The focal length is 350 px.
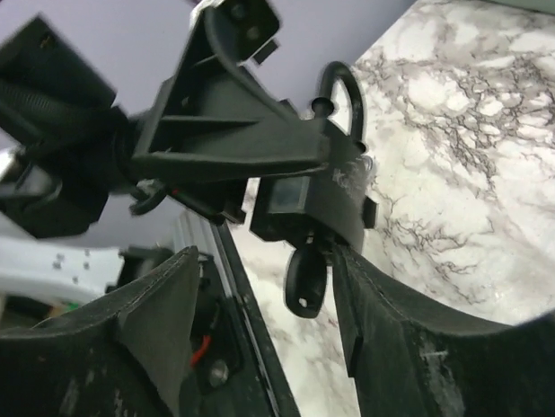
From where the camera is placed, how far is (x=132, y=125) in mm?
229

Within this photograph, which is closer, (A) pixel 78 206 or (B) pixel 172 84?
(B) pixel 172 84

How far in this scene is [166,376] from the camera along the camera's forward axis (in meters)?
0.108

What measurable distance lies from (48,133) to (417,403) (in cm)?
23.6

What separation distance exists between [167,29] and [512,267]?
555 millimetres

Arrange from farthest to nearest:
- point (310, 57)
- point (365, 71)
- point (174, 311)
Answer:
point (310, 57), point (365, 71), point (174, 311)

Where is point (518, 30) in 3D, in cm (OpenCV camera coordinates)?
(29.1, -21.5, 41.5)

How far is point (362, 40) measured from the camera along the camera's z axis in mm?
661

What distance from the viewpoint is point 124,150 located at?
228 mm

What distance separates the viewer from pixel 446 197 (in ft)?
1.186

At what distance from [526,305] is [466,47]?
0.351 m

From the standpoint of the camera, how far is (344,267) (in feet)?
0.438

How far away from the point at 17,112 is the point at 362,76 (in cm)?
50.2

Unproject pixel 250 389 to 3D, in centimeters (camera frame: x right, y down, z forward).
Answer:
(-3.1, 20.4, 39.4)

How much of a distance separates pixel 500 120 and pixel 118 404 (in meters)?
0.420

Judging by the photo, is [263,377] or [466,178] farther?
[263,377]

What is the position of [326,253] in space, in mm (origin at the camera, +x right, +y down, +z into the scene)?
(22, 20, 155)

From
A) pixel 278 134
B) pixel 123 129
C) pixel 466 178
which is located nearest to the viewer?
pixel 278 134

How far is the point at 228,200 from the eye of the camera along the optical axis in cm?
21.2

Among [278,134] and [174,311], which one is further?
[278,134]

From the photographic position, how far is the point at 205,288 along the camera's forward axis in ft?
1.712

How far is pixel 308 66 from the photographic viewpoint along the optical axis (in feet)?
2.140

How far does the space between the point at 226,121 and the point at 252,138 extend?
17mm
